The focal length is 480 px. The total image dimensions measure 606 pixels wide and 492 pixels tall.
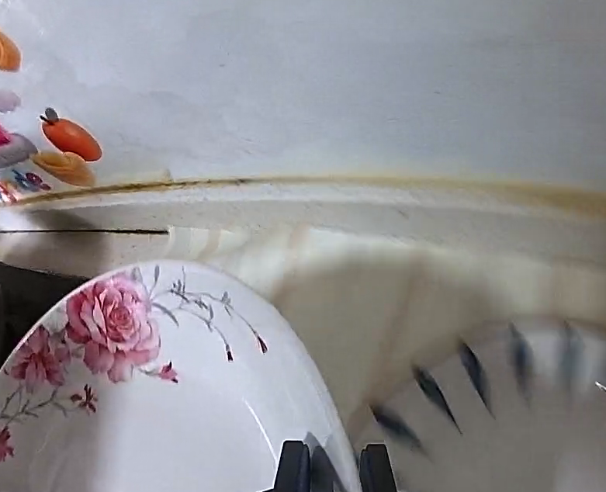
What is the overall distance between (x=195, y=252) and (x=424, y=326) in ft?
0.630

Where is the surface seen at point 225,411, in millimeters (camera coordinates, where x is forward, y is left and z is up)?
(159, 28, -57)

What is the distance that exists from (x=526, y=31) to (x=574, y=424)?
0.538 feet

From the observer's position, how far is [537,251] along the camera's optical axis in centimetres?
22.2

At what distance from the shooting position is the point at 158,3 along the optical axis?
0.195m

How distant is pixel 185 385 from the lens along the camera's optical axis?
172 mm

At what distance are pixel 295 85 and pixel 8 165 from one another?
0.383 meters

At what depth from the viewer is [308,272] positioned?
0.977 feet

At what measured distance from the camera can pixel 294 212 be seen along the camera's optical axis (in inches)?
11.61

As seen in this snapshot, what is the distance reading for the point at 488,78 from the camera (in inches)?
6.59

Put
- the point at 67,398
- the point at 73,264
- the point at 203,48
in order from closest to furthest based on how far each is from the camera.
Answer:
the point at 67,398 < the point at 203,48 < the point at 73,264

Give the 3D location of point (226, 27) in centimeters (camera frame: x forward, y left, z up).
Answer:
(19.7, 3.4, 9.8)

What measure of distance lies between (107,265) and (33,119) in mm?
155

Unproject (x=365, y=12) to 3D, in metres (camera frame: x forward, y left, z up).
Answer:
(0.165, -0.022, 0.089)

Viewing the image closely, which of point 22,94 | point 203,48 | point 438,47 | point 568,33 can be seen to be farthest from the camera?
point 22,94

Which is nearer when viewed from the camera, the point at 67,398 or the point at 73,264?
the point at 67,398

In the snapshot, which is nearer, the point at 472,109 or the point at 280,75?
the point at 472,109

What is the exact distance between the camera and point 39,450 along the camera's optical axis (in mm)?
185

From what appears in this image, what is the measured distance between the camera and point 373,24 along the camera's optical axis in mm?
169

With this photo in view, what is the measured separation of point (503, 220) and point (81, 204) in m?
0.372

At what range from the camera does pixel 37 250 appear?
0.531m

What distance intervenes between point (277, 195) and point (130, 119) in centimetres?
11.0
